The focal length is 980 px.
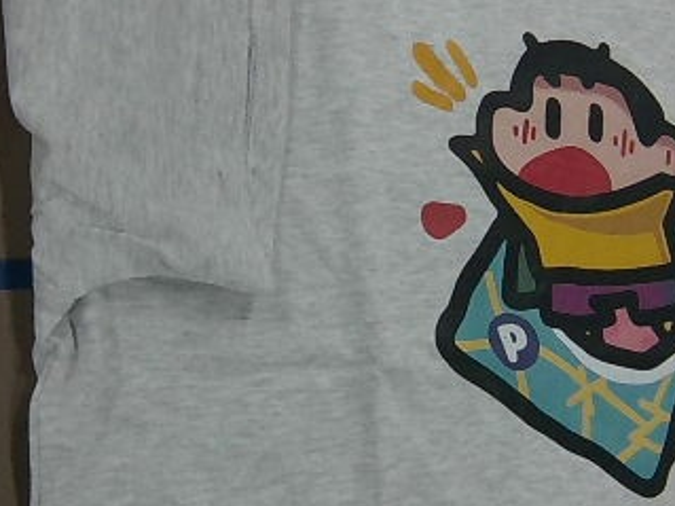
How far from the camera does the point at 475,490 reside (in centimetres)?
39.0

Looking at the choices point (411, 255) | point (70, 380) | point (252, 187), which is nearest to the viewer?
point (70, 380)

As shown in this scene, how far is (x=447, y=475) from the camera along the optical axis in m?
0.385

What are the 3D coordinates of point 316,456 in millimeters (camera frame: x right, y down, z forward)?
(-8, 74, 359)

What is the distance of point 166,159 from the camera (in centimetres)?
34.8

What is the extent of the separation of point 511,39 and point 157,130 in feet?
0.607

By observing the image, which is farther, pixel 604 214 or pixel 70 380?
pixel 604 214

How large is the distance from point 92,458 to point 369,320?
4.62 inches

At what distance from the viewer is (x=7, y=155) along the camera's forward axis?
0.330 meters

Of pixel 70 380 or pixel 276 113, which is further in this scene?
pixel 276 113

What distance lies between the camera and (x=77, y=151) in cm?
33.2

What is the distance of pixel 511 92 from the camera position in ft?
1.463

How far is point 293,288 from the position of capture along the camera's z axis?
36.9 centimetres

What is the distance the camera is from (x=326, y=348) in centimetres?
37.0

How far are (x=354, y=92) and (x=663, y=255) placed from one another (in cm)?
17.9

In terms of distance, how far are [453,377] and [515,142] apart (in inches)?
4.50

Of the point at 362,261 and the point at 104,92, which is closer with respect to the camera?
the point at 104,92

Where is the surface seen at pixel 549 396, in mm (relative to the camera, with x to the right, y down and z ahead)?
(90, 61, 418)

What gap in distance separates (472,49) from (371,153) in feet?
0.263

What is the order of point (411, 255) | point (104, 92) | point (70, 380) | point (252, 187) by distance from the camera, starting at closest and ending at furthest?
1. point (70, 380)
2. point (104, 92)
3. point (252, 187)
4. point (411, 255)

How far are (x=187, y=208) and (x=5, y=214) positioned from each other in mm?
60

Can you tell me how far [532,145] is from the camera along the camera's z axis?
446 mm

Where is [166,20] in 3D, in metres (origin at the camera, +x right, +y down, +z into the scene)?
(-0.064, -0.087, 0.364)
